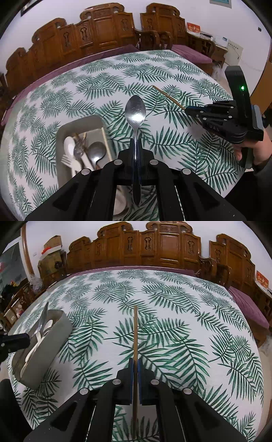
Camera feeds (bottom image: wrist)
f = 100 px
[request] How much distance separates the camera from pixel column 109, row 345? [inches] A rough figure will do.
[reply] 8 in
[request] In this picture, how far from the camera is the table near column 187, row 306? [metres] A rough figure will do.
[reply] 0.26 m
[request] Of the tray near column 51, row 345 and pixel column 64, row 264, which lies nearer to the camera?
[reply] the tray near column 51, row 345
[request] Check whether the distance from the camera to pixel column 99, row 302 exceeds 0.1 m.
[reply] yes
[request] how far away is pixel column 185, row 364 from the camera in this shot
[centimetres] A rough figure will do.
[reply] 16 cm
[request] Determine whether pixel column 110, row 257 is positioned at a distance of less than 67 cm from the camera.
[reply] no
